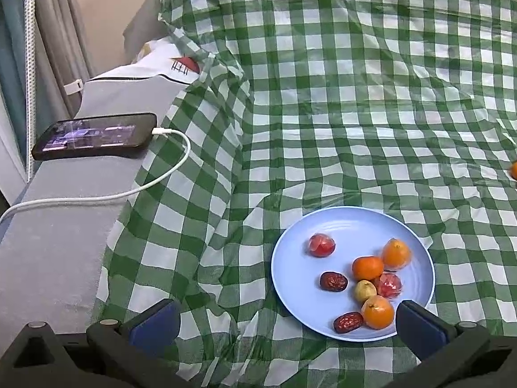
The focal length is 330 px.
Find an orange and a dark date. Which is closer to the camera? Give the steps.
Orange: pixel (378, 311), depth ≈ 33.5 cm
Dark date: pixel (331, 281), depth ≈ 38.1 cm
Depths: 33.5 < 38.1
Answer: orange
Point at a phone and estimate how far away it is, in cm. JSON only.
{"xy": [125, 136], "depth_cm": 34.3}
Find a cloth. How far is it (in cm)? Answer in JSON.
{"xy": [383, 67], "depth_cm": 64.0}
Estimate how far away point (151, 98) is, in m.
0.436
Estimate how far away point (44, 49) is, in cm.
60.0
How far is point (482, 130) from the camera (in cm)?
61.8
